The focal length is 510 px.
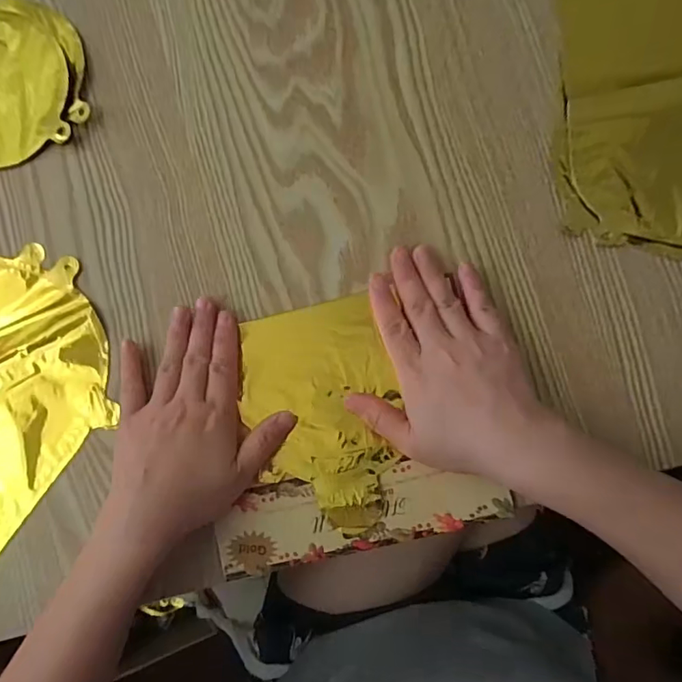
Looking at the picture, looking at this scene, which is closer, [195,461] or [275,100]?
[195,461]

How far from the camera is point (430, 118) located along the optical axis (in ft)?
1.218

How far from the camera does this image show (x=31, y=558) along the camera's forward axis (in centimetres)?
31.8

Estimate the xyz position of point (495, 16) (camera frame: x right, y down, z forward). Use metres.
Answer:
(0.103, -0.214, 0.383)

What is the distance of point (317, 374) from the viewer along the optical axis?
0.336m

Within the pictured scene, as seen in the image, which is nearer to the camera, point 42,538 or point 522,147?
point 42,538

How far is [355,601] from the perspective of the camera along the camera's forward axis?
394 millimetres

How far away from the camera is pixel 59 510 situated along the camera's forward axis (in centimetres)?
32.6

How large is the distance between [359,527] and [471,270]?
0.180 meters

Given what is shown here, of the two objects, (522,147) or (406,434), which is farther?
(522,147)

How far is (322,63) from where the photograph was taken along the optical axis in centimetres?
38.0

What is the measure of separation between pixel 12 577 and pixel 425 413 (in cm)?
29.5

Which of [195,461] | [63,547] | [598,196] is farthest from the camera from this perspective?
[598,196]

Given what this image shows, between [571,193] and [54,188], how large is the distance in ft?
1.151

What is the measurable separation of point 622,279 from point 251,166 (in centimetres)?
25.7

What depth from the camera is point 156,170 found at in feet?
1.210

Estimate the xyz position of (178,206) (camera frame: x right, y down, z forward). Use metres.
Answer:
(-0.112, -0.089, 0.364)

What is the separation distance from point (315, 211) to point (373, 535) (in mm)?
218

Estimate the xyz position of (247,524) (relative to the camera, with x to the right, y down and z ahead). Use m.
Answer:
(-0.061, 0.121, 0.318)

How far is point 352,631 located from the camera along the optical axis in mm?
376

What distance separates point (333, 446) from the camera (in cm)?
32.6

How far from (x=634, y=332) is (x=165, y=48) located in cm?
37.2

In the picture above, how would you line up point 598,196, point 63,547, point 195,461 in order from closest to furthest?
point 195,461 < point 63,547 < point 598,196
